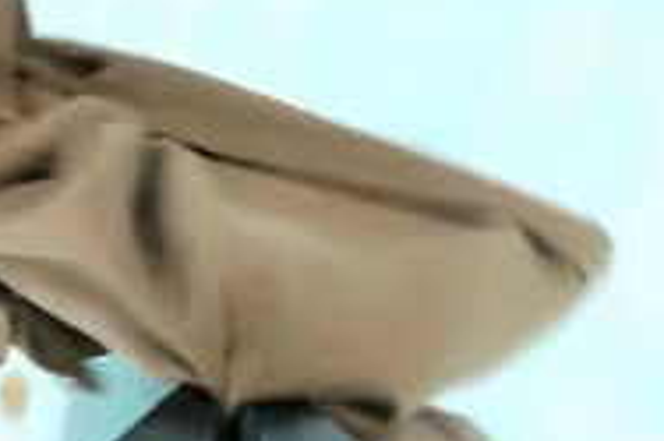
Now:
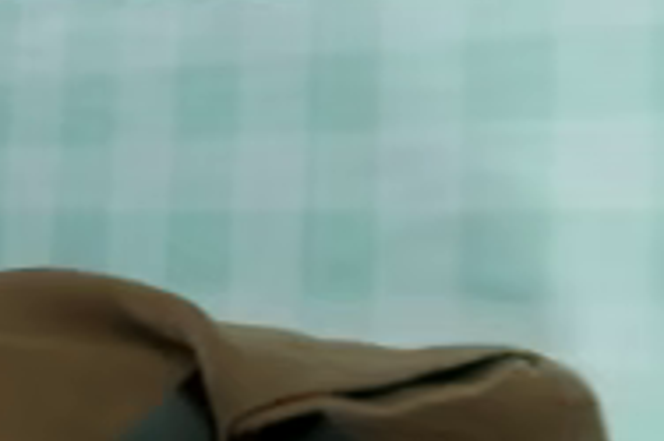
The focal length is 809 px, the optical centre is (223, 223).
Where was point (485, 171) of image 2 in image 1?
out of view
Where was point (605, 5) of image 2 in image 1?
out of view
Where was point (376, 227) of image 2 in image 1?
out of view
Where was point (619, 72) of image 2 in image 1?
out of view
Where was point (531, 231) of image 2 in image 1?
out of view
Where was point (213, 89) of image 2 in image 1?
out of view
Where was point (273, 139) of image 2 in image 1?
out of view
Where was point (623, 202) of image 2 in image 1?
out of view
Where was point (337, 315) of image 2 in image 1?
out of view
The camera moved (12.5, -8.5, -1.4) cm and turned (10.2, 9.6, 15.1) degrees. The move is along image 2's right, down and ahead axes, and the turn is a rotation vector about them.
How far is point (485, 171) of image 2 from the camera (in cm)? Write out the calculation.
Match in image 1: out of view, so can't triangulate
Depth ≈ 38.2 cm
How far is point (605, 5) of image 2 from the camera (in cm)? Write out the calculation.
Match in image 1: out of view, so can't triangulate
Depth ≈ 36.8 cm
